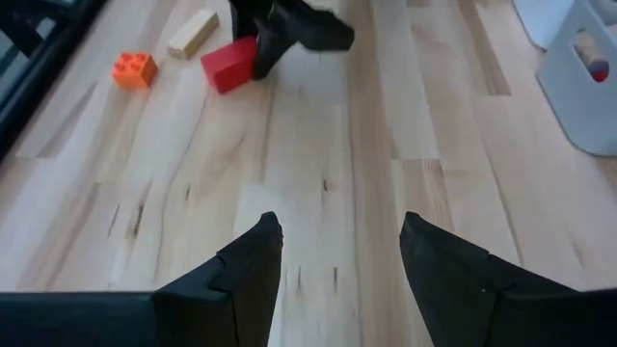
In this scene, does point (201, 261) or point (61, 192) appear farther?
point (61, 192)

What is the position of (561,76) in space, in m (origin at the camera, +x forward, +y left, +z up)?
(0.294, -0.238, 0.095)

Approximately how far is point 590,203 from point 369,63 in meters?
0.240

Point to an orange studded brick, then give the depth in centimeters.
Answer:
(133, 69), 31.9 centimeters

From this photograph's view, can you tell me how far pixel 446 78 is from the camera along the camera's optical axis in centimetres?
33.1

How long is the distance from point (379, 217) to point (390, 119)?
10.6 centimetres

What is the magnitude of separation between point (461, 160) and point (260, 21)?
21.8cm

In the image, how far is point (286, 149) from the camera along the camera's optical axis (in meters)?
0.288

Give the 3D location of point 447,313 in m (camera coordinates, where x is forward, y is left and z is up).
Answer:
(0.075, -0.033, -0.033)

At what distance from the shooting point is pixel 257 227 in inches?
3.67

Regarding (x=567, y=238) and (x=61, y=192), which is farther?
(x=61, y=192)

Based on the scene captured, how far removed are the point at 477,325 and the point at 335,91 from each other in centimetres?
28.8

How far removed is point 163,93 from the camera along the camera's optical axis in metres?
0.330

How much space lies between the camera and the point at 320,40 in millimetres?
241

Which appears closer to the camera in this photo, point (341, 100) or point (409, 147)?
point (409, 147)

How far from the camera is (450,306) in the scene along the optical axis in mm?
74

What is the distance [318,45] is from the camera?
244mm

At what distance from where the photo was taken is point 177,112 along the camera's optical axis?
31.5cm
